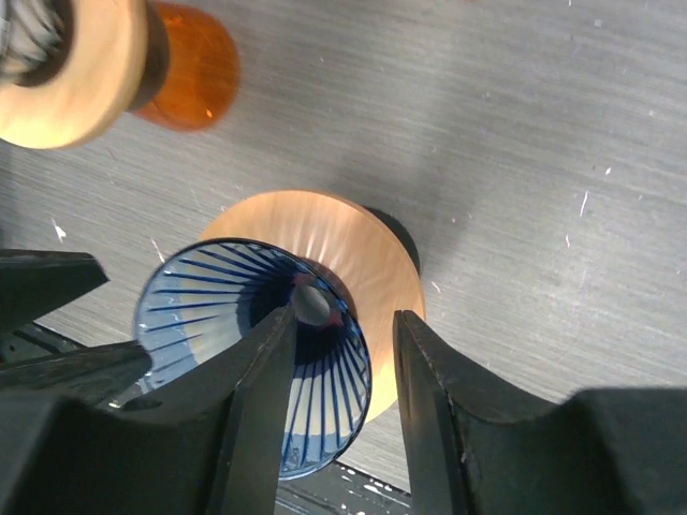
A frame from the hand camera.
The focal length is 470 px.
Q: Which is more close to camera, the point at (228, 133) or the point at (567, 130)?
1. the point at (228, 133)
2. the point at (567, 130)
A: 2
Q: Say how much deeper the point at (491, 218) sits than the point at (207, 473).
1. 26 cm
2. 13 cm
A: 1
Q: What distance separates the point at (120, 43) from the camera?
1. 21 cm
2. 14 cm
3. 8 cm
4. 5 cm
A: 1
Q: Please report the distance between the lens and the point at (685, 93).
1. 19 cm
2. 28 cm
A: 2
